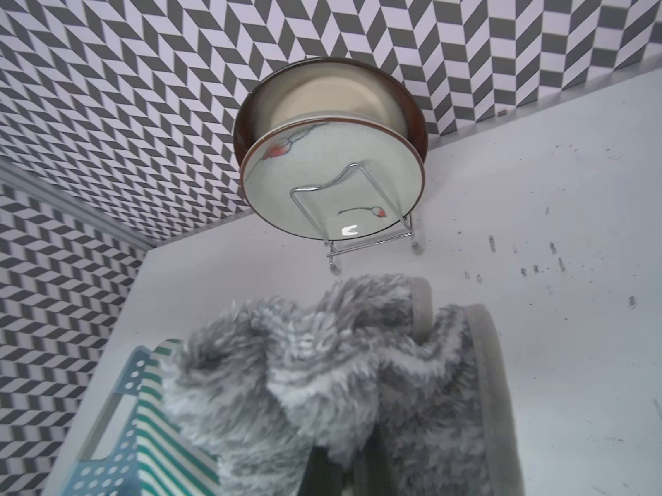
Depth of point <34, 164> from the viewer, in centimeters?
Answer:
~53.3cm
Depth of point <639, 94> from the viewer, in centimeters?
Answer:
~31.4cm
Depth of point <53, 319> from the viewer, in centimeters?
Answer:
~56.5cm
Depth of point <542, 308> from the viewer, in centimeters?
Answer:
~26.0cm
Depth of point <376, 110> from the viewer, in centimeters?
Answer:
~26.1cm
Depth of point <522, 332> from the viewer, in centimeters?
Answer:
~25.8cm
